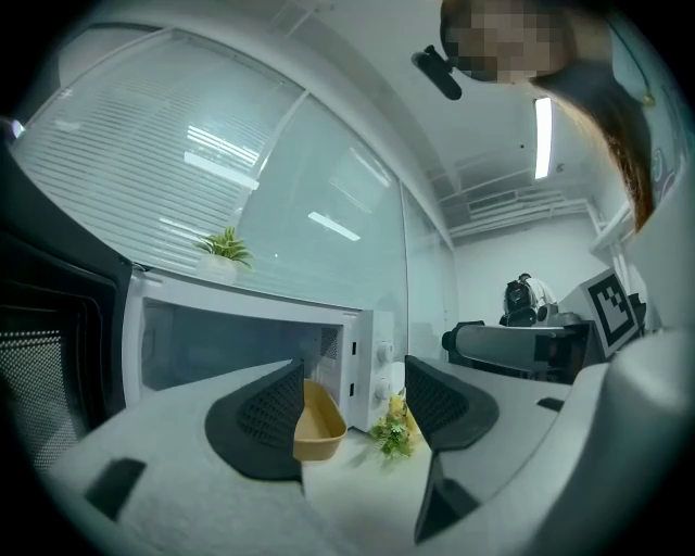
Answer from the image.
> the surface at x=356, y=159 vs the container at pixel x=317, y=429, which is further away
the surface at x=356, y=159
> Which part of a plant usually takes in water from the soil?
The roots
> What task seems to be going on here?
The gripper seems to be moving a tan container into or out of an open microwave.
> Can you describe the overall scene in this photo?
A wide-angle view from between two dark gripper jaws shows a white appliance with its door open, standing on a white surface with a tan container and some flowers in front of it. Behind it are glass panels, one with blinds, under a white ceiling with bright strip lights. A person with a blurred face leans in at the upper right, and a backpack is visible further back.
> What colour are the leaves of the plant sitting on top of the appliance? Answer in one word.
Green
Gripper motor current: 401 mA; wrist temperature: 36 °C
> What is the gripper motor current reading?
401 mA
